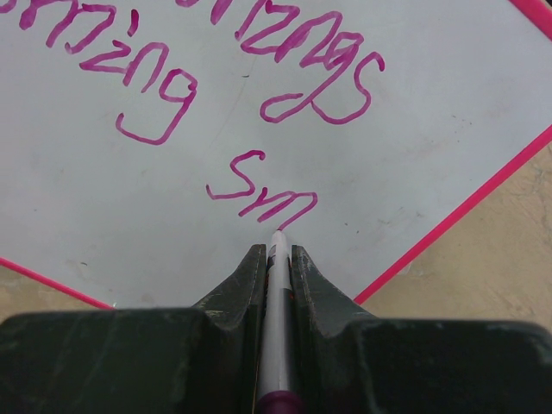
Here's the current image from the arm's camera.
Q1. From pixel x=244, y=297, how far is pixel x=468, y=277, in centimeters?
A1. My estimate is 28.3cm.

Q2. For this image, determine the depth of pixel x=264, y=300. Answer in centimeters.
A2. Estimated at 10.4cm.

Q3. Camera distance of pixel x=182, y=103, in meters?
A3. Somewhere near 0.150m.

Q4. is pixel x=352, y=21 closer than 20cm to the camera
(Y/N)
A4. Y

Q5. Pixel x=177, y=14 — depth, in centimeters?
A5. About 13.0cm from the camera.

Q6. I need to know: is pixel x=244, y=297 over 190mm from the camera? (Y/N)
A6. N

